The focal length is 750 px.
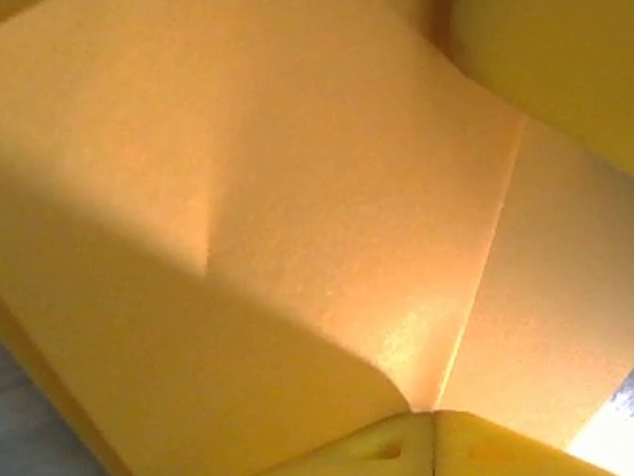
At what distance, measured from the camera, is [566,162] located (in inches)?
3.75

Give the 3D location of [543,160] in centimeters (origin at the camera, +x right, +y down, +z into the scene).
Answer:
(2.9, -1.0, 9.2)

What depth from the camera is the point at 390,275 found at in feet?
0.27

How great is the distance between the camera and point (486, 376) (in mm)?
99

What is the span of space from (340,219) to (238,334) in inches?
0.58

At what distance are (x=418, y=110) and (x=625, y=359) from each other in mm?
69

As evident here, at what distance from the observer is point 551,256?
10.0 cm

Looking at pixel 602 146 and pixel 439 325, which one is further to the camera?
pixel 439 325

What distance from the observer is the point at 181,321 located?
6.8 centimetres

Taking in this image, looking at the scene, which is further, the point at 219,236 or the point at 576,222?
the point at 576,222

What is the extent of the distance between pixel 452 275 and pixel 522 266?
14mm

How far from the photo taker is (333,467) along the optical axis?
7.8 cm

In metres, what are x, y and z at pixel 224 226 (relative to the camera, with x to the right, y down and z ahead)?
(-0.008, -0.001, 0.068)

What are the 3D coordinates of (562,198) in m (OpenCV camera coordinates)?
(0.033, -0.005, 0.097)

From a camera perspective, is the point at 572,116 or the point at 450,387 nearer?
the point at 572,116

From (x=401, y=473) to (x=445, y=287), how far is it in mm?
23

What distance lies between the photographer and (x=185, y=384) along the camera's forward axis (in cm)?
7.1

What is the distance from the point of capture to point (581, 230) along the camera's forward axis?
10.2 cm

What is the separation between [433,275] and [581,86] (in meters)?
0.03

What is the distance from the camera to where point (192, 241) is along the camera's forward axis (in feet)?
0.22
